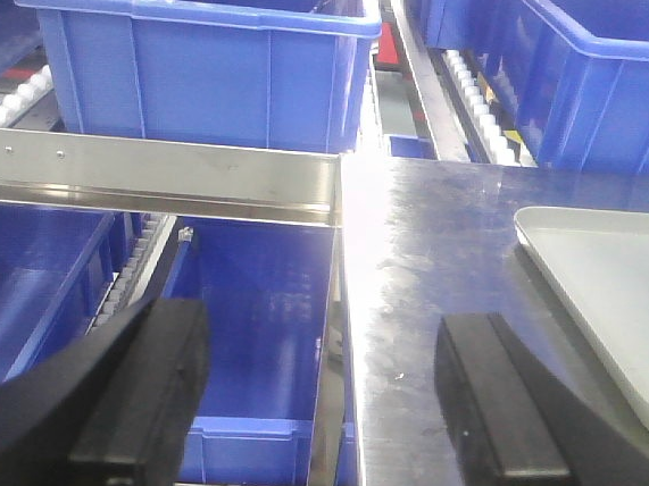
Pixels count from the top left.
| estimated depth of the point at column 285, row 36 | 0.540 m. |
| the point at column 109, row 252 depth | 1.173 m. |
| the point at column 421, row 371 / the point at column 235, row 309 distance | 0.958 m. |
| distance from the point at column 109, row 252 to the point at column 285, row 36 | 0.788 m. |
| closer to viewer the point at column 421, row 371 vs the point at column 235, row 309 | The point at column 421, row 371. |
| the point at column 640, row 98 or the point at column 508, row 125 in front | The point at column 640, row 98. |
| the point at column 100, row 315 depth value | 1.067 m. |
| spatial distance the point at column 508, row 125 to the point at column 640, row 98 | 0.234 m. |
